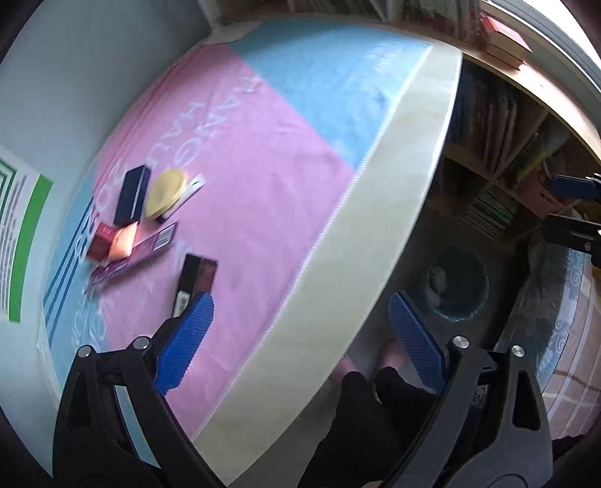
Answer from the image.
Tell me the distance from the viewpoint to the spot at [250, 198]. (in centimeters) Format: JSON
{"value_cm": 23.7}

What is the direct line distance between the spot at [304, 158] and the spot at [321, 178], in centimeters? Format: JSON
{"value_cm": 3.1}

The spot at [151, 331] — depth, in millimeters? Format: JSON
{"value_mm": 216}

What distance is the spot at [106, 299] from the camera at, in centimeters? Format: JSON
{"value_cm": 24.5}

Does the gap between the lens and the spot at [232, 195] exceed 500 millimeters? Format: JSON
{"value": false}

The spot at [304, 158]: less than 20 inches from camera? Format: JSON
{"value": true}

